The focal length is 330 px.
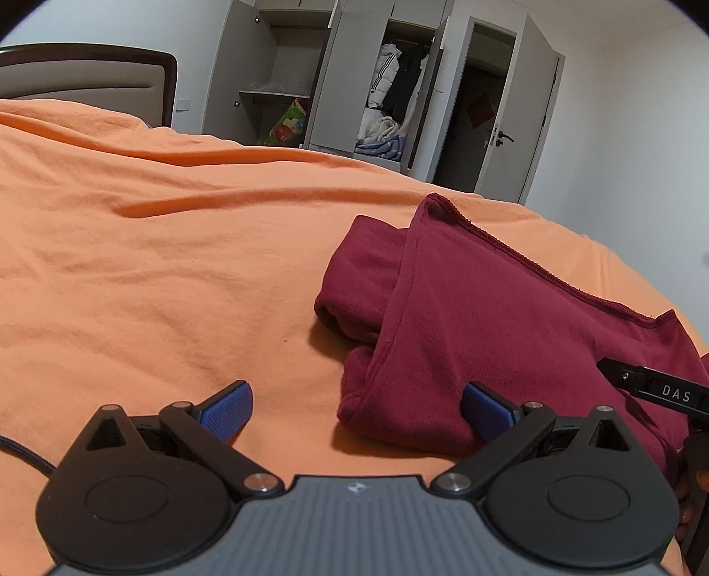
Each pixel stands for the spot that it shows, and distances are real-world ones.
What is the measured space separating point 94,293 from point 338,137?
9.618ft

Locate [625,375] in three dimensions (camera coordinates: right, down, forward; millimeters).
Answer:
(192, 48, 176)

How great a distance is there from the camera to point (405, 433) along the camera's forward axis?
0.392ft

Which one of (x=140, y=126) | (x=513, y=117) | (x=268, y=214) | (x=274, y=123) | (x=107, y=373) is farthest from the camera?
(x=274, y=123)

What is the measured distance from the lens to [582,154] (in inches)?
89.93

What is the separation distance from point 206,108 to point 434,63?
2.01 m

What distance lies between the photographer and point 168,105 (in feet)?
5.13

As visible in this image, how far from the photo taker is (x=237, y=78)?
8.022ft

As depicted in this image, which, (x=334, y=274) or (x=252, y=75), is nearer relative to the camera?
(x=334, y=274)

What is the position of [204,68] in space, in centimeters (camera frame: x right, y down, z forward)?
(-126.9, -199.5, 197.1)

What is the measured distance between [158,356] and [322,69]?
2749mm

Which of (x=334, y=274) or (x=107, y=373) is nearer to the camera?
(x=107, y=373)

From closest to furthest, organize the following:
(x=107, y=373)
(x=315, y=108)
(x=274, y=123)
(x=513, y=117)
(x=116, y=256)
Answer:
(x=107, y=373), (x=116, y=256), (x=513, y=117), (x=315, y=108), (x=274, y=123)

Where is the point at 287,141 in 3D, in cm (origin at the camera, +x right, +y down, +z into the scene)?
(-66.3, -158.2, 278.6)

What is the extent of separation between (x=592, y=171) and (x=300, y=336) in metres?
3.08

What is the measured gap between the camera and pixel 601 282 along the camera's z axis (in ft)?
1.46

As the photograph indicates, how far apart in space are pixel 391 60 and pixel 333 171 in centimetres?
272.7

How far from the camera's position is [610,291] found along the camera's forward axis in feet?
1.37

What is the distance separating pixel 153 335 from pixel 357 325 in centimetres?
10.6

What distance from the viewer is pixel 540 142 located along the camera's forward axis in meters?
2.41

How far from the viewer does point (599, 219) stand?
2.02 metres

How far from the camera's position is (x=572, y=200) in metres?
2.43

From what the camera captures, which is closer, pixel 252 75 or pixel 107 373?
pixel 107 373
